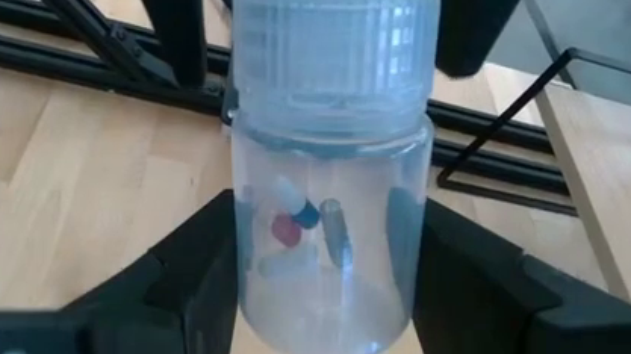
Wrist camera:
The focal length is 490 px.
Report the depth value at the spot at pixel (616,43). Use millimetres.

Close to 2456 mm.

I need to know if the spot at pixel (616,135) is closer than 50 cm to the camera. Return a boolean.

True

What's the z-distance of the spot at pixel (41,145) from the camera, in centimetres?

Roughly 37.1 cm from the viewpoint.

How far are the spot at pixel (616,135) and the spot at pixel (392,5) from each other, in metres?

Around 0.374 m.

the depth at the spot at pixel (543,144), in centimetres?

About 56.2 cm from the camera.

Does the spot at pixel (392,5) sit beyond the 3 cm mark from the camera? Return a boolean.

True

